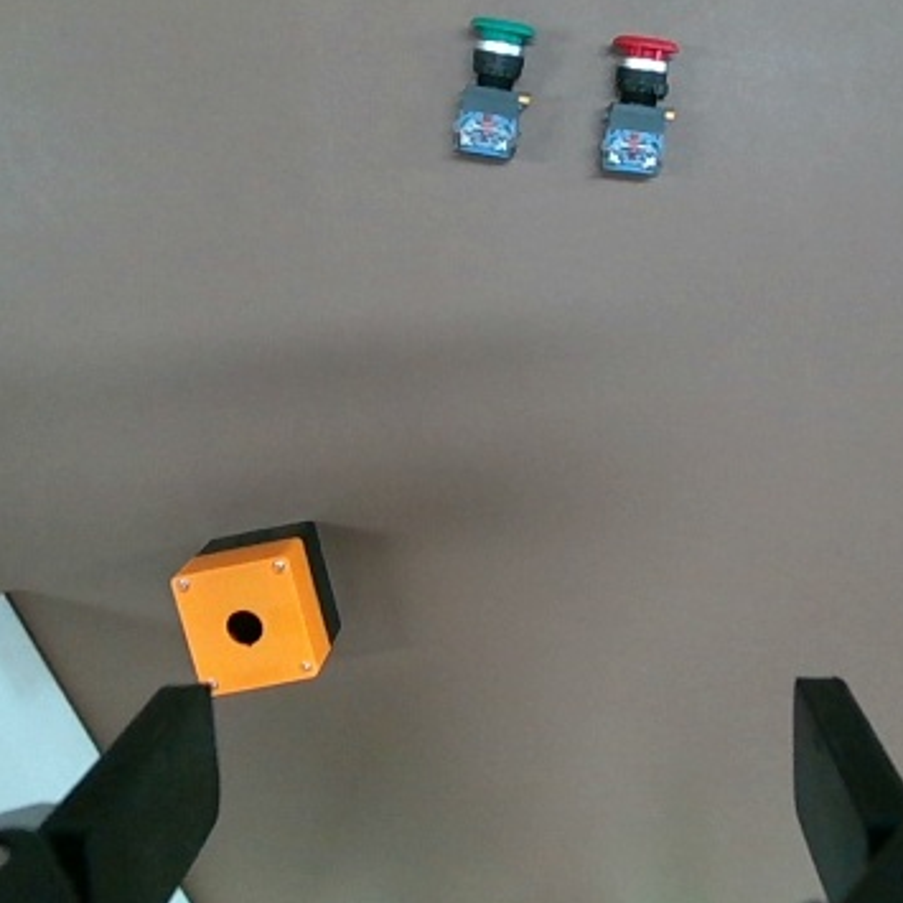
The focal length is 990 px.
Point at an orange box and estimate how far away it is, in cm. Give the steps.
Location: (255, 604)
Endpoints: (184, 629), (332, 592)
Size in the image = √((332 − 184)² + (629 − 592)²) = 153 px
Real size ≈ 8.9 cm
Distance from the camera = focal length × real size / size in the image = 990 × 8.9 / 153 = 57.6 cm
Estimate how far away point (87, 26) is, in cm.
58.6
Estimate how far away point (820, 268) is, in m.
0.608
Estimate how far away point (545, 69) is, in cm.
58.9
